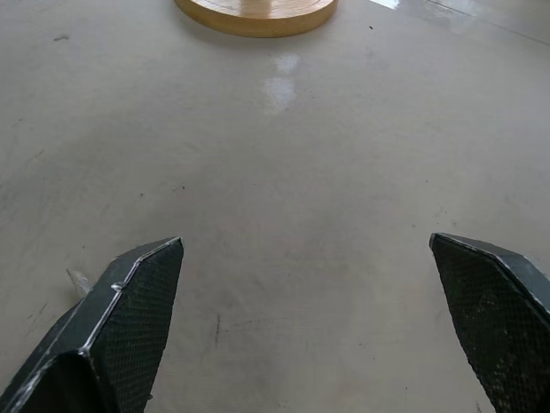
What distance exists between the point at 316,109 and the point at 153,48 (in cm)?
10.5

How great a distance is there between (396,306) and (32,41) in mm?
241

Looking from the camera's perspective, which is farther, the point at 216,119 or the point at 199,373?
the point at 216,119

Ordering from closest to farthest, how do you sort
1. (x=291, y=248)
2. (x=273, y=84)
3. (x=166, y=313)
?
(x=166, y=313) → (x=291, y=248) → (x=273, y=84)

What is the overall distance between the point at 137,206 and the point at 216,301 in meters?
0.055

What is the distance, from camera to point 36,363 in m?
0.055

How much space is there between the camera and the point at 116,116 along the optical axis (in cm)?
17.5

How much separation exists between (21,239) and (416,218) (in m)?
0.165

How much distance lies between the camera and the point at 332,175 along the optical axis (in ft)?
0.545

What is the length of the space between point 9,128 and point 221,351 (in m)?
0.148

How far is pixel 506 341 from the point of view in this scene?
6.9 cm

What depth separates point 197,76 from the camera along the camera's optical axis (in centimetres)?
19.6

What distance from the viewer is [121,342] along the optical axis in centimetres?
6.4

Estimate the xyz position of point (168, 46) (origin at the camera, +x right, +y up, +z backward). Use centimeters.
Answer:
(-6.4, 9.6, -20.9)

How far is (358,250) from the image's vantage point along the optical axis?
14.5 centimetres

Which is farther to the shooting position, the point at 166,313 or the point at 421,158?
the point at 421,158

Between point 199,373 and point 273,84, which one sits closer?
point 199,373

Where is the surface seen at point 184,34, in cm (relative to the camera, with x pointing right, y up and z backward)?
(-5.7, 10.8, -21.8)

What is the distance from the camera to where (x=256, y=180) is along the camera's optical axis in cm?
16.1

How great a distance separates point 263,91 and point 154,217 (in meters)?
0.095

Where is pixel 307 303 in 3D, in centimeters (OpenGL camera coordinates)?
(1.2, -3.6, -13.1)

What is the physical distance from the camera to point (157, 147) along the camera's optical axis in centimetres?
16.7

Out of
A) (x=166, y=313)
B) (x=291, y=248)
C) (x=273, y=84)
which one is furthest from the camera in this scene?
(x=273, y=84)
